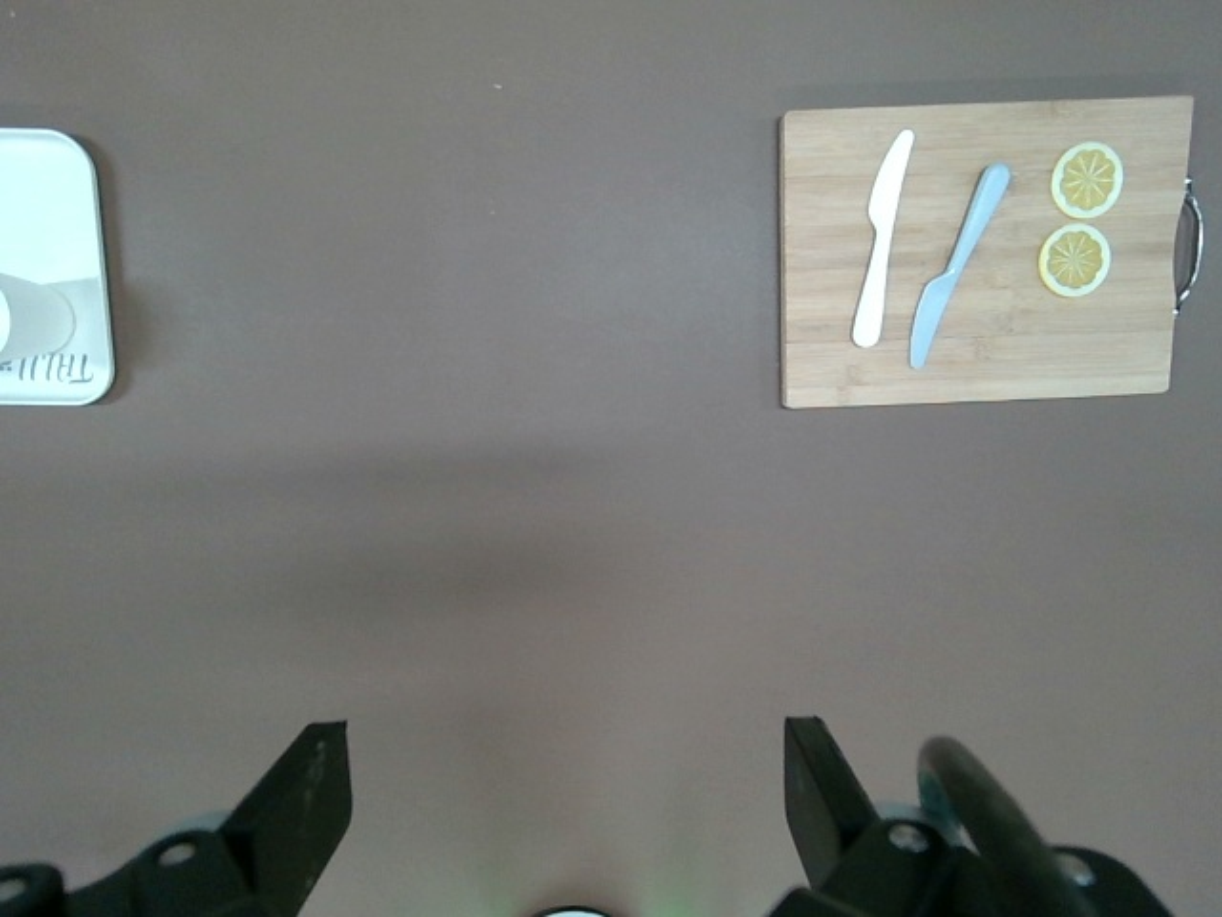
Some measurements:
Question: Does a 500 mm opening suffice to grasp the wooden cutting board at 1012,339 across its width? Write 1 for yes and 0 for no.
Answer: 1

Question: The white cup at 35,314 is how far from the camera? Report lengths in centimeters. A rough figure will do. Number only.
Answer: 61

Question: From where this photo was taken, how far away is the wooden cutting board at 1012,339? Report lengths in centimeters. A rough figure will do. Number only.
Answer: 62

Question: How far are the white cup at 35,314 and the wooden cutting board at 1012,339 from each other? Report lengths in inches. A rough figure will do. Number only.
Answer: 32

